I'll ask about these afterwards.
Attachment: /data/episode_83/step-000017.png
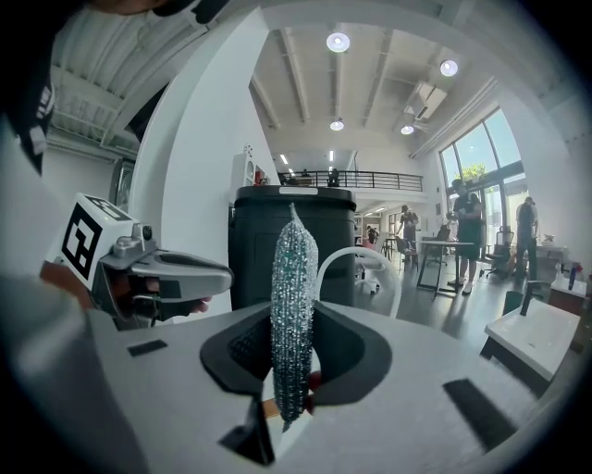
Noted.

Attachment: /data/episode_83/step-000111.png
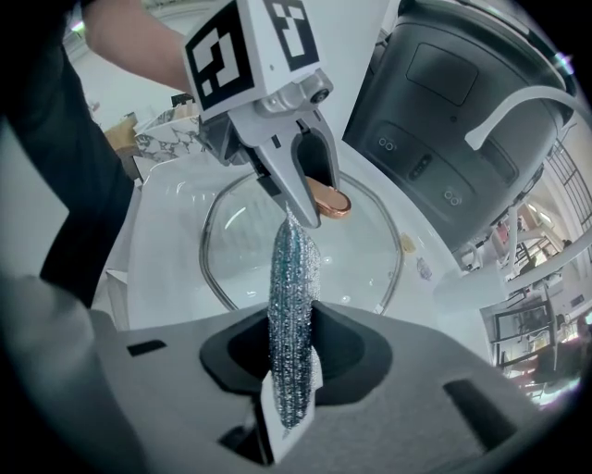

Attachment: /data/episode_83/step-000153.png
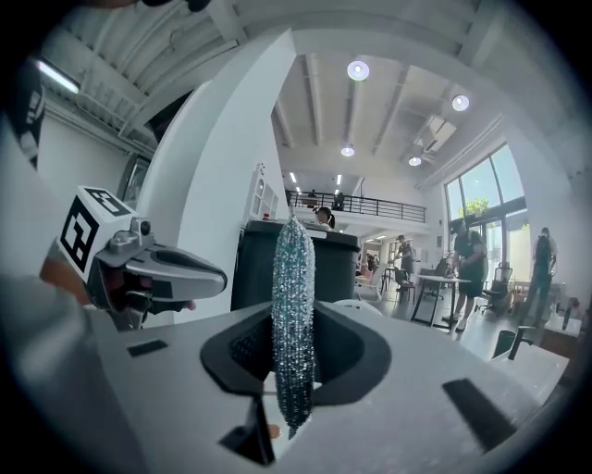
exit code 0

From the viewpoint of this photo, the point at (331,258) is 0.5 metres away.
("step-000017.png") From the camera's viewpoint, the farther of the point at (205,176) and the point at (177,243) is the point at (205,176).
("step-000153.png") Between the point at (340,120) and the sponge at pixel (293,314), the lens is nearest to the sponge at pixel (293,314).
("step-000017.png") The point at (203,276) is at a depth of 0.1 metres.
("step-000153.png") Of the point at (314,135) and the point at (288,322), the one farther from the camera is the point at (314,135).
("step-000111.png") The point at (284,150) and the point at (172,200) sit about 0.2 metres from each other.
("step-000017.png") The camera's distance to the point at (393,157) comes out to 5.5 metres.
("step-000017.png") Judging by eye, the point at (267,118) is 4.9 metres from the camera.
